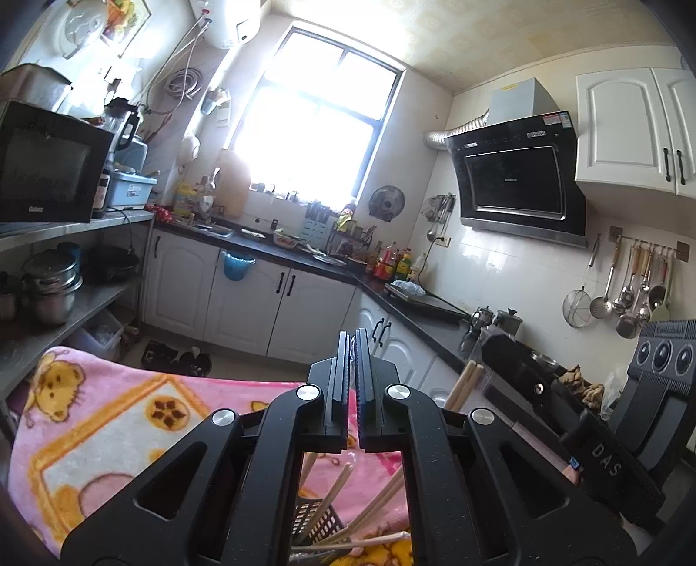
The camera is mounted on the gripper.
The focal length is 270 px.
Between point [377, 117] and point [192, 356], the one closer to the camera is point [192, 356].
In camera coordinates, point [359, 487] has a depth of 1.2 feet.
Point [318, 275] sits 5.0 feet from the camera.
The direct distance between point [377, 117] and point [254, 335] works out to 6.6 feet.
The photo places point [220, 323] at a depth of 4.7 feet.
